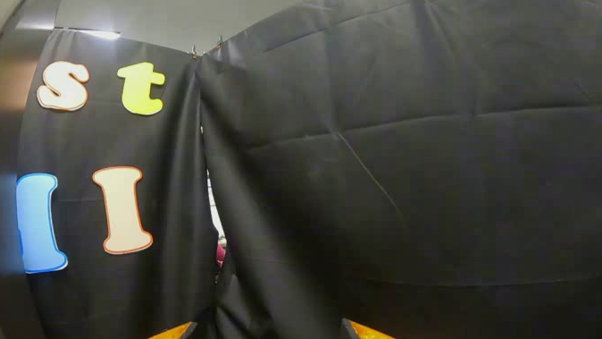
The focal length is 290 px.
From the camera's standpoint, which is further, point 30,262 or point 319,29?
point 319,29

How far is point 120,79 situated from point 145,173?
44.3 cm

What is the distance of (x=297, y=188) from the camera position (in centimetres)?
71.6

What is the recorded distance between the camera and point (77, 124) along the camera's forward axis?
2.297 ft

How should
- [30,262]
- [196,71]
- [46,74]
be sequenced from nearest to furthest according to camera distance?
1. [30,262]
2. [46,74]
3. [196,71]

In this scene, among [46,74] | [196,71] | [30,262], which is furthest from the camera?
[196,71]

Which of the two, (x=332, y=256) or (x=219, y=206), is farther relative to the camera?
(x=219, y=206)

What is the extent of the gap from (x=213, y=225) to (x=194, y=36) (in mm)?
1104

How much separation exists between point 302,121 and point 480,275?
1.915ft

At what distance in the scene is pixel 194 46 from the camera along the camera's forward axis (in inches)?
50.29

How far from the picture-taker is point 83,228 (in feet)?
2.098

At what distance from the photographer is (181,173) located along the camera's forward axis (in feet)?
3.255

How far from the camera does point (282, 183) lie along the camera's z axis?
748 millimetres

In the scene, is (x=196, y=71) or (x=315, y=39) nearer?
(x=315, y=39)

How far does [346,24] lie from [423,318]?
84.2 centimetres

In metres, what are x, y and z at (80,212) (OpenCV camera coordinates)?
(-0.649, 0.122, 0.647)

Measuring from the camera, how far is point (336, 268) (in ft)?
2.079

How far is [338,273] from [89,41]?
49.13 inches

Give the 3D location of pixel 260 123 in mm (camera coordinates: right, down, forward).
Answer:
(-118, -155, 830)

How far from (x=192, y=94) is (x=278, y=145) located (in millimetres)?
606

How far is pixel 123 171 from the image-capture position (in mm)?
818

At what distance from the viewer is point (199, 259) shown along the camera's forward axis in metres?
0.925

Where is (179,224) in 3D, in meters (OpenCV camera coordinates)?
(-0.433, 0.217, 0.925)
